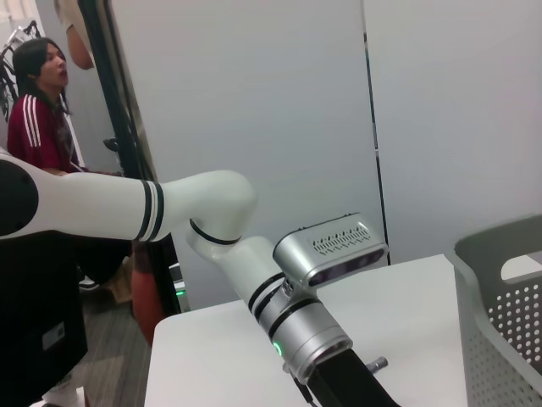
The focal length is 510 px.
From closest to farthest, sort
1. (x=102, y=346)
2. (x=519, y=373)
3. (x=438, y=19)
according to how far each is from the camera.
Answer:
(x=519, y=373), (x=438, y=19), (x=102, y=346)

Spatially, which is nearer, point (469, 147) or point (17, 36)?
point (469, 147)

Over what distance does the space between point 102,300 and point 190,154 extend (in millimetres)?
2213

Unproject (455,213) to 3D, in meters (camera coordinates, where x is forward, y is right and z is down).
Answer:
(0.961, 0.334, 0.012)

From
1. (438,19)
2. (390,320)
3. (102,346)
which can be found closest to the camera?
(390,320)

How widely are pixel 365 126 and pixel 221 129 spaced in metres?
0.252

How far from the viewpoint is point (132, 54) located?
830 mm

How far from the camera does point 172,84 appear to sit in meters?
0.849

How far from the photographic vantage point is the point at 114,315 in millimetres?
2664

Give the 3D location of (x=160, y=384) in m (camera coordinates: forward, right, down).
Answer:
(0.666, -0.149, 0.229)

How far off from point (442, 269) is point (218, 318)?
0.354 meters

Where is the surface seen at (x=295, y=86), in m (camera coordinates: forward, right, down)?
(0.868, 0.034, -0.202)

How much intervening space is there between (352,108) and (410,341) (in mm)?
417

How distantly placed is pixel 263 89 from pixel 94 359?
1.887 m

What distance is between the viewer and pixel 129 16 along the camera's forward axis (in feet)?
2.664

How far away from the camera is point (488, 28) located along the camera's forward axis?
838 millimetres

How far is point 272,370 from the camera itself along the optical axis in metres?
0.648

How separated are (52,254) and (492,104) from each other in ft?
2.606

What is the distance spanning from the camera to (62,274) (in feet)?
3.004

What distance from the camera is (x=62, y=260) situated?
0.914 metres

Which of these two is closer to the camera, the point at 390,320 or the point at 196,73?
the point at 390,320

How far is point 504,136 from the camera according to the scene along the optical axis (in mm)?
900
